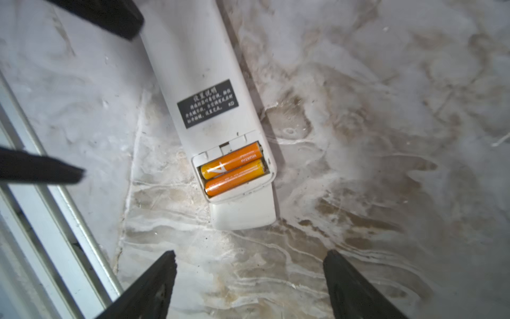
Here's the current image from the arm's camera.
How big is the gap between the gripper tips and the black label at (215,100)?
3.6in

